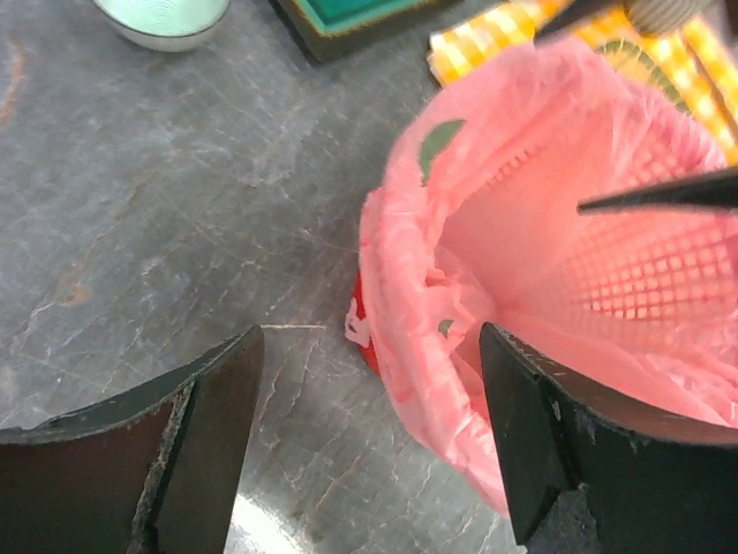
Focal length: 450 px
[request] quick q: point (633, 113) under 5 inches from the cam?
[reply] No.
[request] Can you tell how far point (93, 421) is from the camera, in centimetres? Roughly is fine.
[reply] 8
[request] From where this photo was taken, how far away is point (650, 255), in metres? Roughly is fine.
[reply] 0.32
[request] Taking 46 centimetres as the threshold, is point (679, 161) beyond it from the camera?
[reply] No.
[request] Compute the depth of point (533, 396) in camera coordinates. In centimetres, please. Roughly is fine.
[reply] 10
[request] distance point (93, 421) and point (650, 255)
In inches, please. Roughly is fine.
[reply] 14
